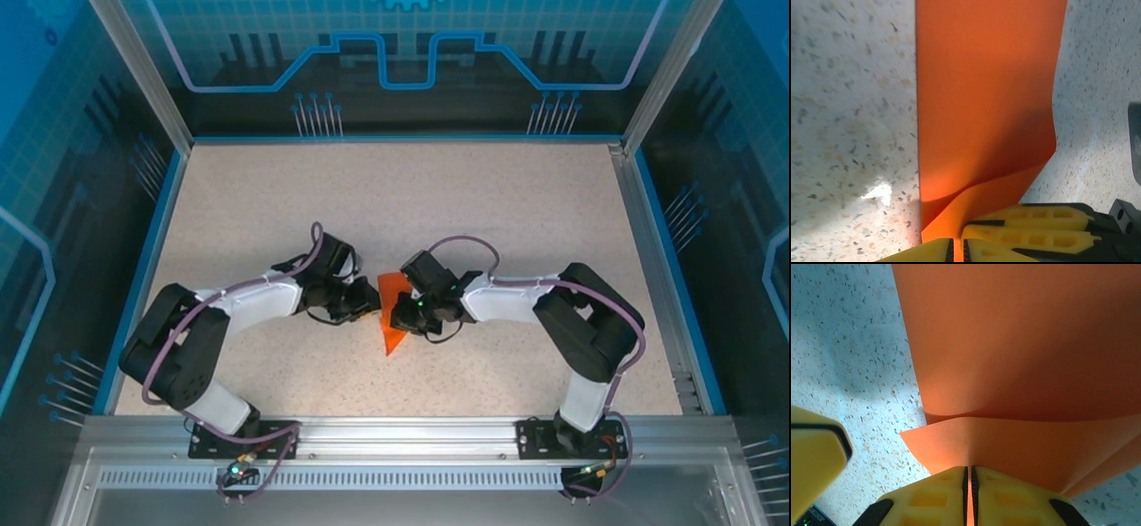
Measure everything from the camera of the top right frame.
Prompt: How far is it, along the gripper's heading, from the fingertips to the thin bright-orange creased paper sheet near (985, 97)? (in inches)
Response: 2.3in

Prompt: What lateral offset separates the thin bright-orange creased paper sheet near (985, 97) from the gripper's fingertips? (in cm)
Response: right 1.2cm

